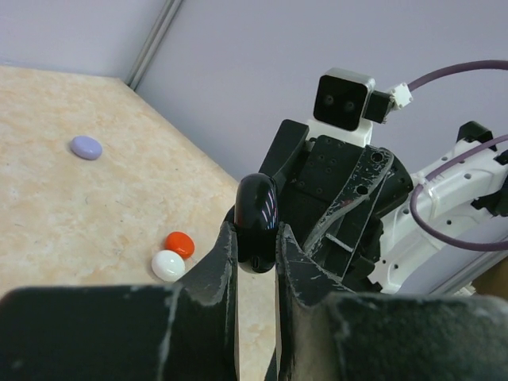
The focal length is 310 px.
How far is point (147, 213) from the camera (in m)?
0.521
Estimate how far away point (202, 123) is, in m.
0.886
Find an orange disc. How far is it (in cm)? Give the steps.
Pixel: (178, 242)
Edges: (167, 236), (194, 251)
Size in the image = sqrt((194 - 167)^2 + (251 - 236)^2) = 31 px
True size ≈ 4.9 cm
Distance = focal length * true size / size in the image = 310 * 4.9 / 31 = 49.0 cm
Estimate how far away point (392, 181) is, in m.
0.302
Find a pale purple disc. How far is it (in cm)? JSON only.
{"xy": [85, 147], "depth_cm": 52.2}
